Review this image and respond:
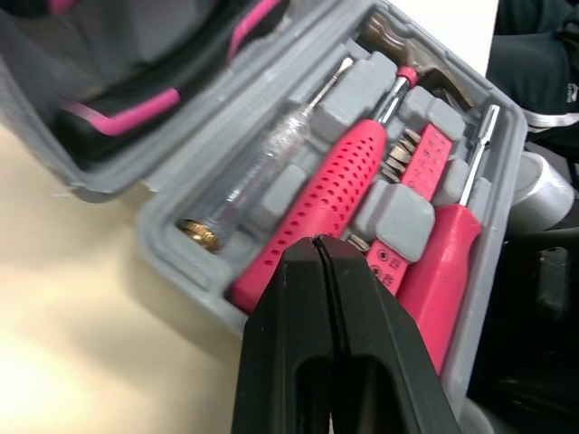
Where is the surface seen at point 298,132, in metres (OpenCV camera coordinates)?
(0.003, -0.034, 0.142)

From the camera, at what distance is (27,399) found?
0.301 ft

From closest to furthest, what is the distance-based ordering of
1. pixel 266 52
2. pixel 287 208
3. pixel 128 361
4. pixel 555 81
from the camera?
1. pixel 128 361
2. pixel 287 208
3. pixel 266 52
4. pixel 555 81

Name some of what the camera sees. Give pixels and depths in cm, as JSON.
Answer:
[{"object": "pink hammer", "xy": [335, 190], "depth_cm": 12.8}]

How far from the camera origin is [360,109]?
153mm

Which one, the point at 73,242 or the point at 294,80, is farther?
the point at 294,80

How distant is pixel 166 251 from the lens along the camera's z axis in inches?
4.01

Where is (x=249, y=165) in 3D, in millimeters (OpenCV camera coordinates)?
(-15, -18, 127)

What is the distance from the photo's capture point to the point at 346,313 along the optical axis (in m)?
0.06

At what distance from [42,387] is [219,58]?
0.377 feet

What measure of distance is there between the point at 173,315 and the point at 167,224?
0.03 meters

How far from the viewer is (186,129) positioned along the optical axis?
121 mm

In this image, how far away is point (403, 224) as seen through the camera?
0.430ft

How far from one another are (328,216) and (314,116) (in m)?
0.05

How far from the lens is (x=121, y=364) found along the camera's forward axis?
10.2cm

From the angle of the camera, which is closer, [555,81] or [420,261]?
[420,261]

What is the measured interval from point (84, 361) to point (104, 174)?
0.175ft

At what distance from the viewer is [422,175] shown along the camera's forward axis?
15.1 cm
